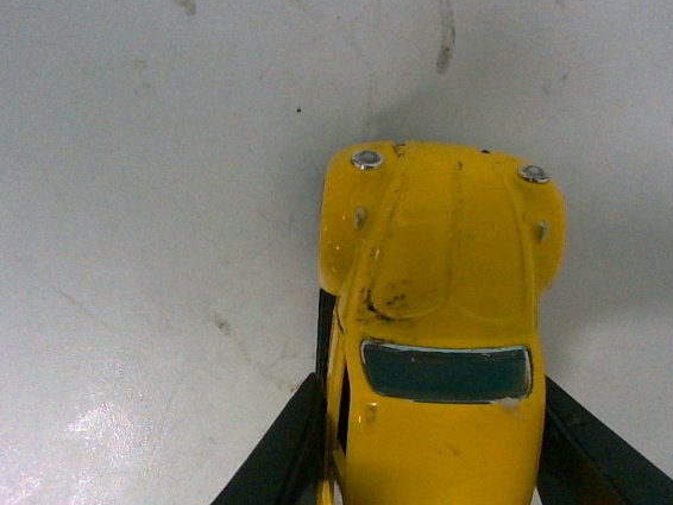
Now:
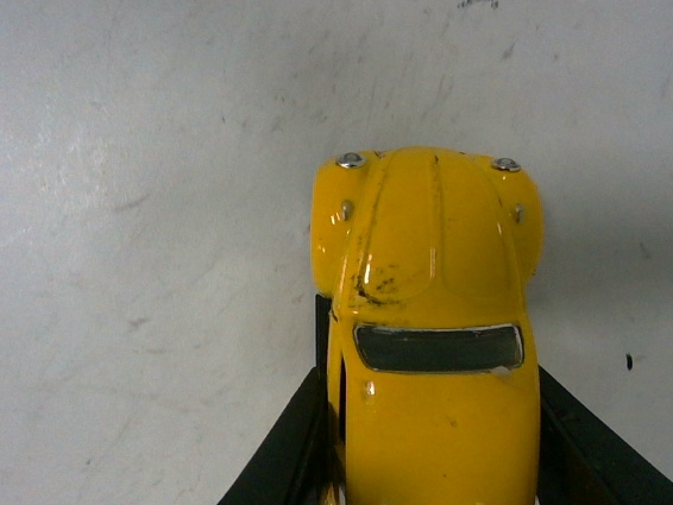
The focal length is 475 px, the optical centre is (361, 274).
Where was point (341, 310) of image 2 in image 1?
moved
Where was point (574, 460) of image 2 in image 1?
on the gripper
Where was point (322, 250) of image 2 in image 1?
moved
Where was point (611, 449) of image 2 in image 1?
on the gripper
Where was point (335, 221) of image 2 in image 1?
moved
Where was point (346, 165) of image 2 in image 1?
moved
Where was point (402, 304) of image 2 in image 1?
moved
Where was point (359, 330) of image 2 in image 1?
moved
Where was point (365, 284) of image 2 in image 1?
moved
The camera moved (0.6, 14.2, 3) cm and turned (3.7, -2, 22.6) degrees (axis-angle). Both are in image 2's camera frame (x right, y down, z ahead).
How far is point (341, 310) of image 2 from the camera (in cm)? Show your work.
Match in image 1: it moved, so can't triangulate
Depth by eye: about 8.3 cm
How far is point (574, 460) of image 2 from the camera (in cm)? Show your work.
Match in image 1: it moves with the camera, so can't triangulate
Depth by eye: about 7.2 cm
